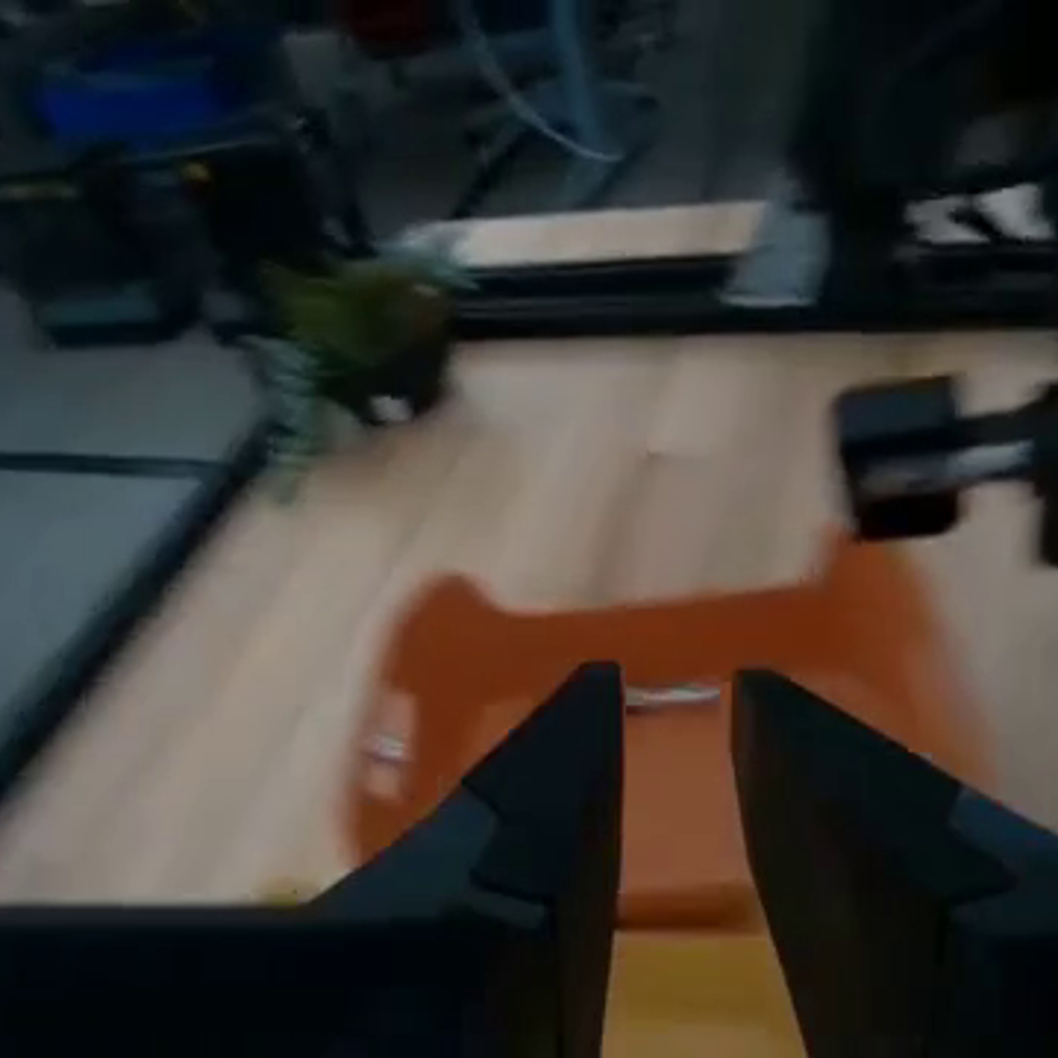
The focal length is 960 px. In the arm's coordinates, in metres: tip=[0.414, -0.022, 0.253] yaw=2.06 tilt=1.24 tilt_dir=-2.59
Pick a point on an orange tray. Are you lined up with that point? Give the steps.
Orange tray: at (844, 630)
Spot straight below the gripper: below the image
Error right in the image ≈ 0.059 m
Error up in the image ≈ 0.203 m
Image right, in the arm's axes = (cos(yaw), sin(yaw)) = (cos(2.06), sin(2.06)) = (-0.470, 0.883)
Image up, in the arm's axes = (-sin(yaw), cos(yaw)) = (-0.883, -0.470)
Move = error right × image right + error up × image up = 0.059 × (-0.470, 0.883) + 0.203 × (-0.883, -0.470) = (-0.207, -0.043) m
Target = tip + move = (0.414, -0.022) + (-0.207, -0.043) = (0.207, -0.065) m
Length of the move = √((-0.207)² + (-0.043)²) = 0.211 m
Lined up (within 0.02 m)? 0.211 ≥ 0.02, so no
